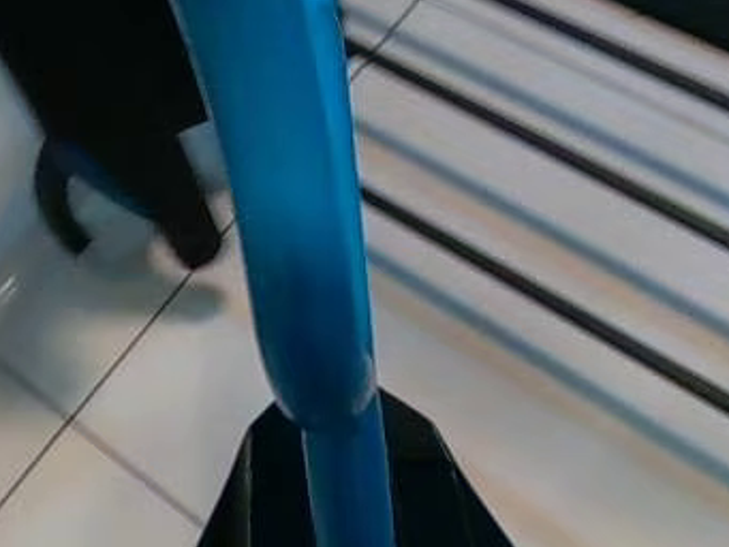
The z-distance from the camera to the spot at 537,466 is 68.0 centimeters.
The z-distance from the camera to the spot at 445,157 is 79.0 centimeters.
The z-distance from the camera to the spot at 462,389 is 70.9 centimeters.
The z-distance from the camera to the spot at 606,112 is 78.5 centimeters.
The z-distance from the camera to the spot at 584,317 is 71.9 centimeters.
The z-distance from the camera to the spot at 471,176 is 77.9 centimeters.
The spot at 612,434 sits 68.4 centimeters from the camera.
